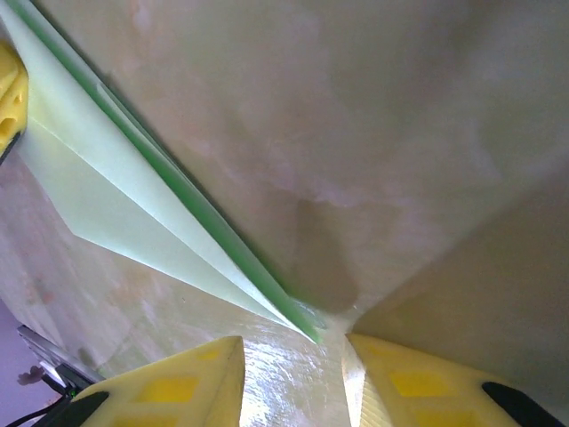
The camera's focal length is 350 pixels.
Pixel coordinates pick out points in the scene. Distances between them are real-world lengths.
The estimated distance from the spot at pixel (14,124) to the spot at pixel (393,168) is 16 cm.
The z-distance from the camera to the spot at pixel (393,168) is 6 cm.
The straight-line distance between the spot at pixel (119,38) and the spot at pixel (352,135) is 7 cm.
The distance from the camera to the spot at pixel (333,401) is 11 cm.
